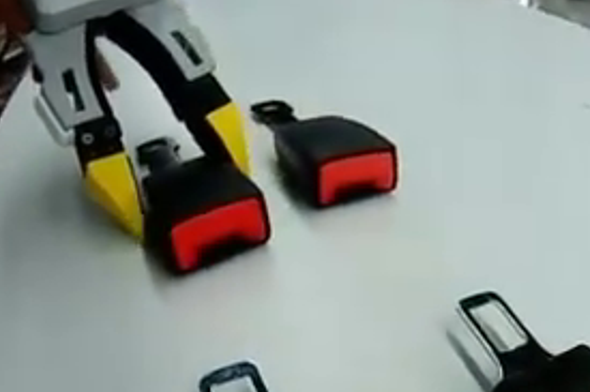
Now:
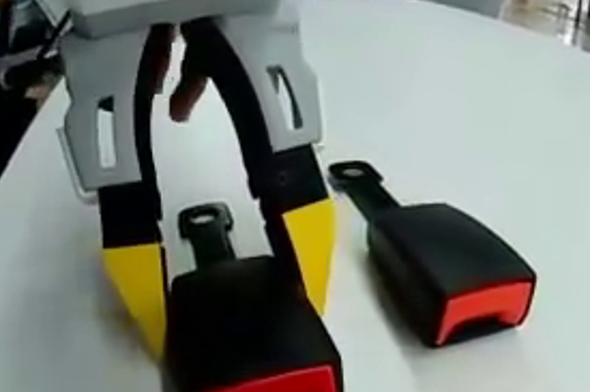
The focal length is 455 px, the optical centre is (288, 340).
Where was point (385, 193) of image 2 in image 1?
[291, 117]
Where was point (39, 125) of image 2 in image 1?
[13, 105]
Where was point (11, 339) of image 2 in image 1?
[6, 249]
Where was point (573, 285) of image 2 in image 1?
[451, 168]
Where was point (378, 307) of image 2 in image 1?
[284, 192]
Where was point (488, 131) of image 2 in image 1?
[398, 72]
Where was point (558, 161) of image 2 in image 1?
[460, 89]
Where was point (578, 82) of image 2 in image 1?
[504, 30]
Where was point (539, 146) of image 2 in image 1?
[444, 79]
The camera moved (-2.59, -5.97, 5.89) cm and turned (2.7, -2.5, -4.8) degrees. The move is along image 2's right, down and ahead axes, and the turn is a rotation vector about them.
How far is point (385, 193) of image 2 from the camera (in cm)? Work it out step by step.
Same point in image 1: (291, 117)
Lens distortion: too large to triangulate
Depth by eye ≈ 24.9 cm
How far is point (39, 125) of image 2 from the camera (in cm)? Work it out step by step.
Same point in image 1: (13, 105)
Lens distortion: too large to triangulate
Depth by eye ≈ 43.2 cm
